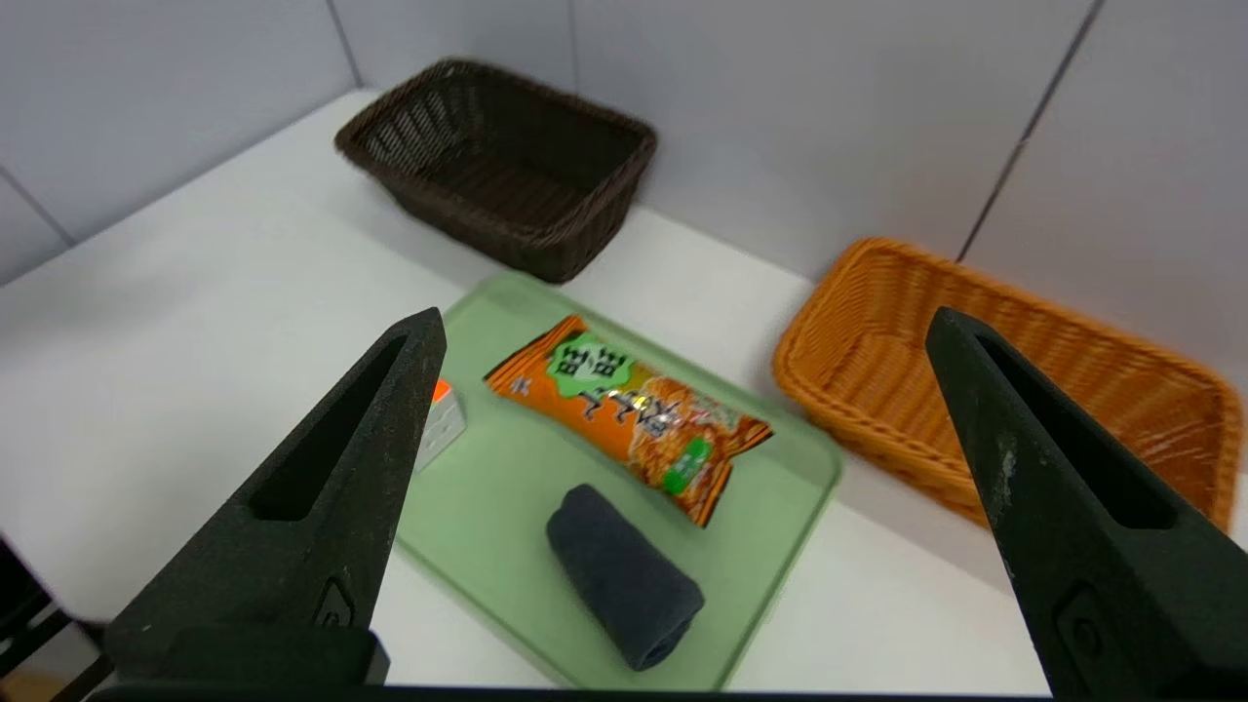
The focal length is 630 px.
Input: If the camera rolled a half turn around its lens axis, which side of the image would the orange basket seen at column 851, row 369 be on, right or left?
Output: left
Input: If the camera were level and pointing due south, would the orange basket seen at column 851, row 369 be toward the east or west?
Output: west
